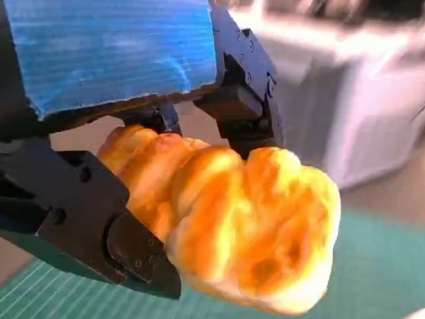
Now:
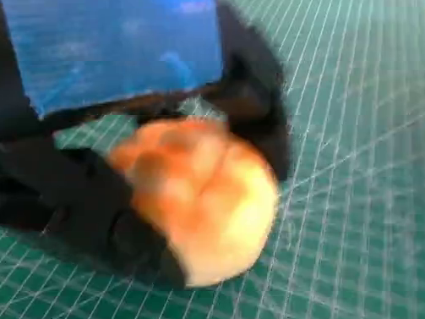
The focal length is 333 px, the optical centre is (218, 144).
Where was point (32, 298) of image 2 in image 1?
out of view
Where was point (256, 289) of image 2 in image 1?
out of view
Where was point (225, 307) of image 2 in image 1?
out of view
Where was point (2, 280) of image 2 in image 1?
out of view
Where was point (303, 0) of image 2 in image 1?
hidden
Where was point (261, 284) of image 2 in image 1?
out of view
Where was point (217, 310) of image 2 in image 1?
out of view
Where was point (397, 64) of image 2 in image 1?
out of view
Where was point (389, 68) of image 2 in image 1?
out of view
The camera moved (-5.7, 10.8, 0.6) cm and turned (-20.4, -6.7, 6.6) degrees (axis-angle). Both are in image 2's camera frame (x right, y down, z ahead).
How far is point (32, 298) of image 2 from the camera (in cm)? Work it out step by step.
Same point in image 1: out of view, so can't triangulate
Estimated depth ≈ 14.5 cm
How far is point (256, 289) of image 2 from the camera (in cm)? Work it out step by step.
Same point in image 1: out of view, so can't triangulate
Estimated depth ≈ 14.1 cm
